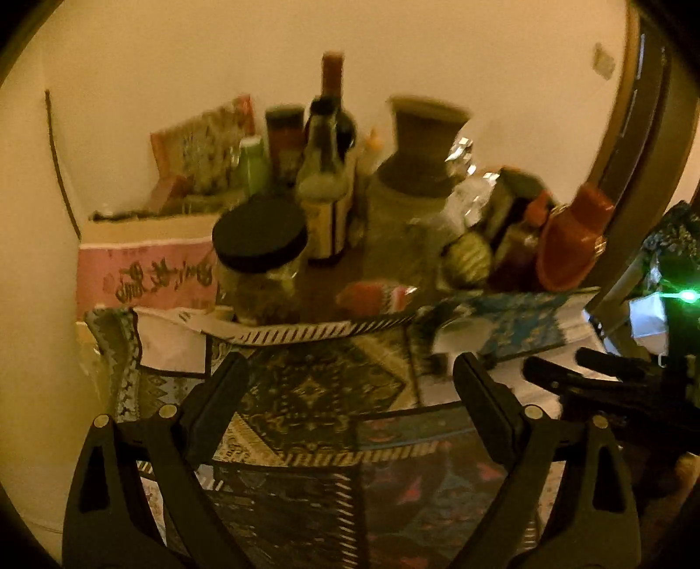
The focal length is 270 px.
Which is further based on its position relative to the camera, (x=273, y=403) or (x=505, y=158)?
(x=505, y=158)

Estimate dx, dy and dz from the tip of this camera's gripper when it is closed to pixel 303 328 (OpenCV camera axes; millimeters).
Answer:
(-45, 11, 132)

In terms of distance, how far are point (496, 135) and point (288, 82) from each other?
1.379 ft

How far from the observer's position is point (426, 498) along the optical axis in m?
0.188

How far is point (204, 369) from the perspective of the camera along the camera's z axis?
23.6 cm

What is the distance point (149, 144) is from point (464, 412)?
2.198 ft

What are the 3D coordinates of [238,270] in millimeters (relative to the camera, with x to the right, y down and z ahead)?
(-88, -9, 203)

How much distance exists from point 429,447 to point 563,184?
2.403 ft

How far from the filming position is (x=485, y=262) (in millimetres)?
339

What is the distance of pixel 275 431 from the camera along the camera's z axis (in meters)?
0.233

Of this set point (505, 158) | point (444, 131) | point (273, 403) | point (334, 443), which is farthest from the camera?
point (505, 158)

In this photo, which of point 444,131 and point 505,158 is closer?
point 444,131

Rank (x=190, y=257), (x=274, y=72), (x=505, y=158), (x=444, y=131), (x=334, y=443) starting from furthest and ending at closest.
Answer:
(x=505, y=158) → (x=274, y=72) → (x=190, y=257) → (x=334, y=443) → (x=444, y=131)

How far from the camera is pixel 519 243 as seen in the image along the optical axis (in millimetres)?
314

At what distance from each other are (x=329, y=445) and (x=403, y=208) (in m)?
0.240

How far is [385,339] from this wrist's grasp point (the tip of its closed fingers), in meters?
0.187

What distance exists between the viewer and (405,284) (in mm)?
310

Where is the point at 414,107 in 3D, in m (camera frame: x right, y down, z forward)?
(0.056, -0.150, 0.192)

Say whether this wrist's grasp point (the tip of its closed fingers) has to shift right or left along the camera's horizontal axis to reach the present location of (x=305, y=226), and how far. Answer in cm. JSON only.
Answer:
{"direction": "left", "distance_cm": 3.6}

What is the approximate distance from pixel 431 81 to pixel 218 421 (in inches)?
20.75

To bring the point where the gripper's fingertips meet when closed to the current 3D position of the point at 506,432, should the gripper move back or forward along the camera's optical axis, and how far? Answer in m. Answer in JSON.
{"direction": "back", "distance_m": 0.067}

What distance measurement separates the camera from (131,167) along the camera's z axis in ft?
1.283

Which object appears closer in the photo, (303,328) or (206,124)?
(303,328)

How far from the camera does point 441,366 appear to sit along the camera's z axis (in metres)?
0.283

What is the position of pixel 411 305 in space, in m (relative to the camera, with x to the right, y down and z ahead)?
(0.071, 0.027, 0.302)

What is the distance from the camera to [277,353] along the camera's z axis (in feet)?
0.940

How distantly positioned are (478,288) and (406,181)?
0.206 m
